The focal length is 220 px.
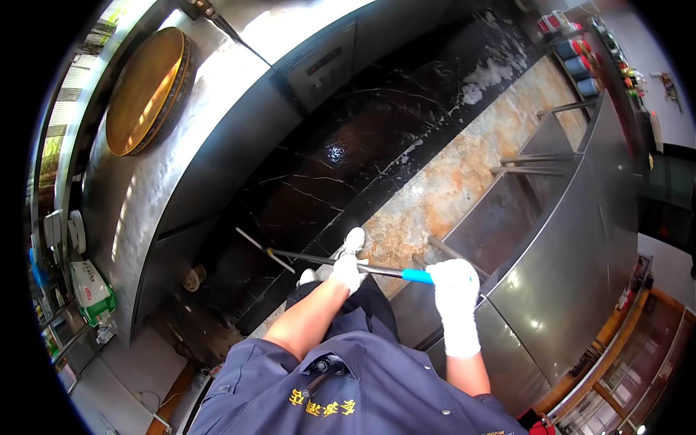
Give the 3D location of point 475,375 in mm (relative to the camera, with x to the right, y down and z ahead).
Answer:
(211, 287, 327)

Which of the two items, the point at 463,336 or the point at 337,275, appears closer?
the point at 463,336

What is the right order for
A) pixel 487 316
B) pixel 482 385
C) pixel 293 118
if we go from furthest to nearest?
pixel 293 118 > pixel 487 316 > pixel 482 385

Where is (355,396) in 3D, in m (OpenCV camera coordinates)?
(-0.014, 0.199, 0.208)

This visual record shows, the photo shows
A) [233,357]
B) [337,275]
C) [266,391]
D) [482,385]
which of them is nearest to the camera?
[266,391]

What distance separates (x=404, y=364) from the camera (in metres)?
0.316

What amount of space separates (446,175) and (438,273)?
3.636 ft

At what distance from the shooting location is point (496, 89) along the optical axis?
1.255 metres

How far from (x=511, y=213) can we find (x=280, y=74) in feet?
4.915

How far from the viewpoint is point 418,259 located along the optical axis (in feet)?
4.803

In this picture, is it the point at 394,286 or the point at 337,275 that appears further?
the point at 394,286

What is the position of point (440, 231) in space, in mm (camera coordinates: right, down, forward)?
(501, 28, 1473)

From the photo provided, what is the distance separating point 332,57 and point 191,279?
152.9cm

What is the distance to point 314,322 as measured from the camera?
404 millimetres

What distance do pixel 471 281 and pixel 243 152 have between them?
34.04 inches

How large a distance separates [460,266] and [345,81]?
3.549 ft

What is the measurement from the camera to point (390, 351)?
0.340m

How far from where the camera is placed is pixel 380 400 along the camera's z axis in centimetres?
20.9

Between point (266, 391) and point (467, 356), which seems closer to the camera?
point (266, 391)

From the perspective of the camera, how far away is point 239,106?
18.55 inches

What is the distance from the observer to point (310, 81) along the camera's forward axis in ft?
2.317

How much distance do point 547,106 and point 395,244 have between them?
6.386ft

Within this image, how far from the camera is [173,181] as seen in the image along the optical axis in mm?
458
